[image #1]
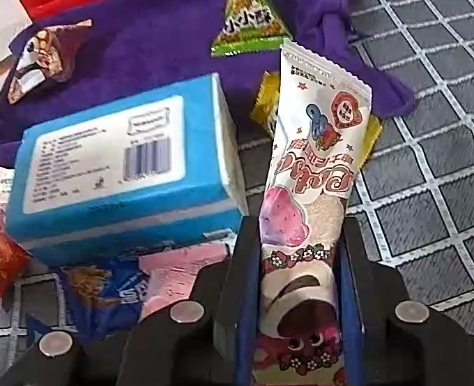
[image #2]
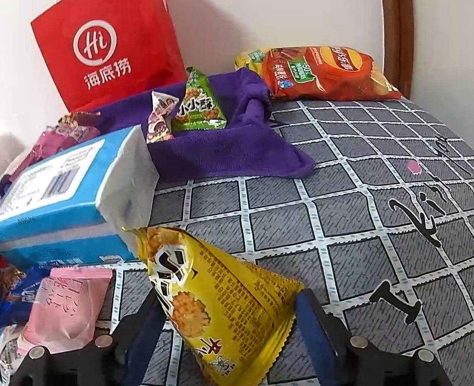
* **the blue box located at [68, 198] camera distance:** 120mm
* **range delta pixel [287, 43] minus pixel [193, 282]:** 362mm
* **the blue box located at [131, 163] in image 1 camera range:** 246mm
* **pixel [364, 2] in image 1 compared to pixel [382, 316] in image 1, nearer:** pixel [382, 316] in image 1
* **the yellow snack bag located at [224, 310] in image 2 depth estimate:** 82mm
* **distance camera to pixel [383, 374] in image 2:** 47mm
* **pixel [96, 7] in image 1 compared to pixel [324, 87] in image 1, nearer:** pixel [324, 87] in image 1
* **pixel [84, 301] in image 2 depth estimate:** 114mm
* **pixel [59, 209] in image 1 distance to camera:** 245mm
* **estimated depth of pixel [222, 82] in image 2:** 338mm
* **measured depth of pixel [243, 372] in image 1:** 79mm
